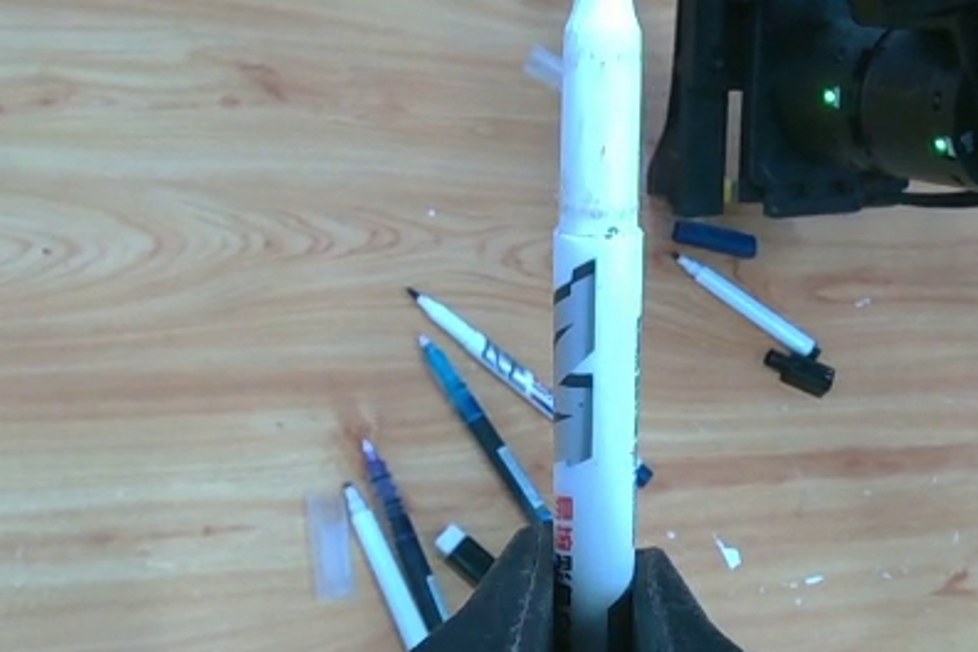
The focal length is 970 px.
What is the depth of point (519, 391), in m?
0.423
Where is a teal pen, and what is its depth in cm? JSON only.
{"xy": [455, 388], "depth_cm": 41.3}
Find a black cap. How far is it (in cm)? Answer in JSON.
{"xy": [801, 371], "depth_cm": 46.1}
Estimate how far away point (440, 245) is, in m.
0.441
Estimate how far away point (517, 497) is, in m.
0.408
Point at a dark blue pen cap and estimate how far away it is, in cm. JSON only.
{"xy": [702, 235], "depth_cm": 47.3}
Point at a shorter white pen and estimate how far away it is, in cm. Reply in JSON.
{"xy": [374, 544], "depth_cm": 38.2}
